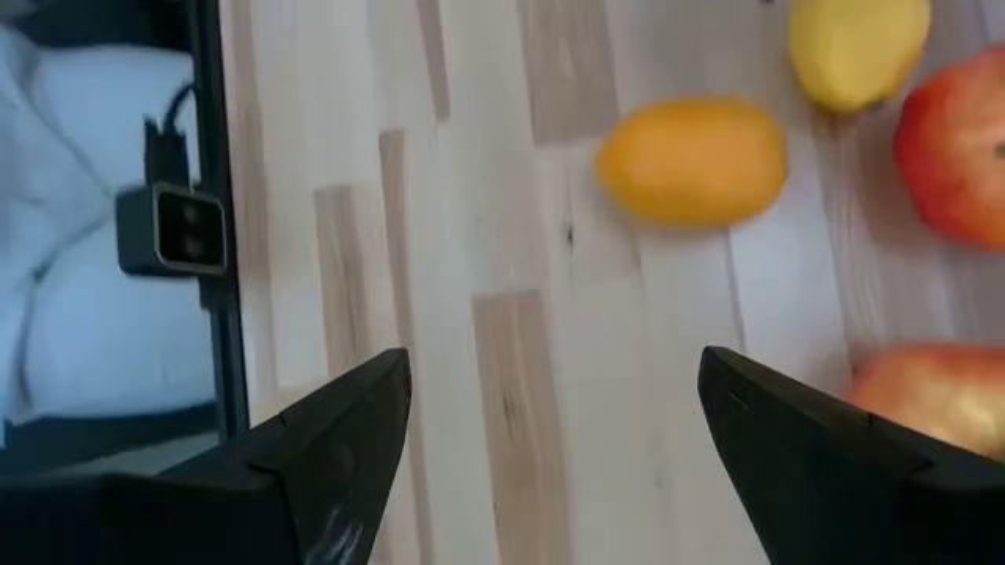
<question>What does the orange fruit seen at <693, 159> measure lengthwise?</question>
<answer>7.9 cm</answer>
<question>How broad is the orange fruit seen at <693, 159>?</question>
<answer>5.2 cm</answer>
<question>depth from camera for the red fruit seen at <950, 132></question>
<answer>18.8 cm</answer>
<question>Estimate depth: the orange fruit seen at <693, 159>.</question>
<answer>20.3 cm</answer>
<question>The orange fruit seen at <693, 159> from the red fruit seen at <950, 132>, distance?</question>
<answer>9.3 cm</answer>
